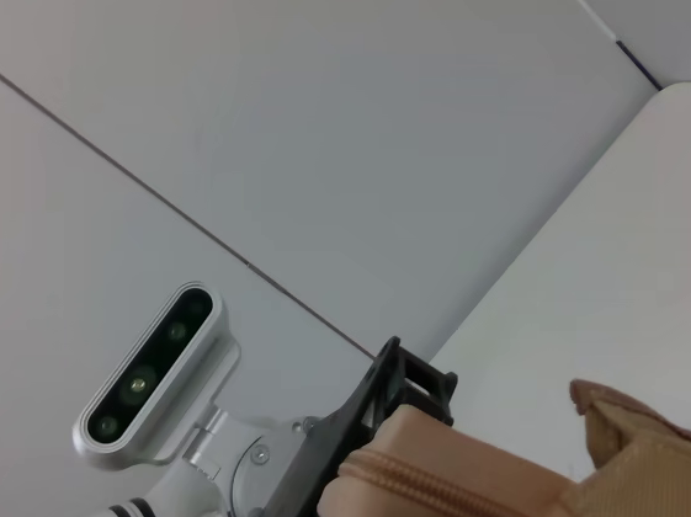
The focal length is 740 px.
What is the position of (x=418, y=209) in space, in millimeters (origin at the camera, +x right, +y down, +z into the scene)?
(72, -49, 743)

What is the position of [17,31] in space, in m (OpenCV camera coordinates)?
(-0.270, -0.187, 0.626)

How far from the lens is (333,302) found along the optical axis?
2.450 feet

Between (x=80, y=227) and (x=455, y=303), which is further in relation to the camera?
(x=455, y=303)

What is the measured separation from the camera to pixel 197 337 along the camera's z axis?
35.1 cm

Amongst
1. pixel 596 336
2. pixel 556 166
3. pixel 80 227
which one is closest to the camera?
pixel 596 336

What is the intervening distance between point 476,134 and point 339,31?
0.167m

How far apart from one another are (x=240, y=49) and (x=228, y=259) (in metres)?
0.192

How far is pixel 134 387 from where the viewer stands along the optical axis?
34.1cm

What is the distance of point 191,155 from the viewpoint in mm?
681

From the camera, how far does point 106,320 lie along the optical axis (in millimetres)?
699

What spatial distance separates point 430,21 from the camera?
0.699 meters

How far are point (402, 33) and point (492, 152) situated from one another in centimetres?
14.6

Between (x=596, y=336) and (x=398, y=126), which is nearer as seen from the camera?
(x=596, y=336)

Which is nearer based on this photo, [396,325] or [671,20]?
[671,20]

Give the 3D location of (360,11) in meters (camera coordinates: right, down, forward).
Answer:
(0.013, -0.224, 0.683)

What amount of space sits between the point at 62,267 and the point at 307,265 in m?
0.224

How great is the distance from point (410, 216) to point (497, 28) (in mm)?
194

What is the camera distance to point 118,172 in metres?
0.671

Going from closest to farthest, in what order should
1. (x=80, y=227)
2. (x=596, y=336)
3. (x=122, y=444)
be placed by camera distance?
(x=122, y=444)
(x=596, y=336)
(x=80, y=227)

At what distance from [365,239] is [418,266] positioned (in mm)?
64

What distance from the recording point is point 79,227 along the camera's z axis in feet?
2.209

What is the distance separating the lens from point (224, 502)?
349mm
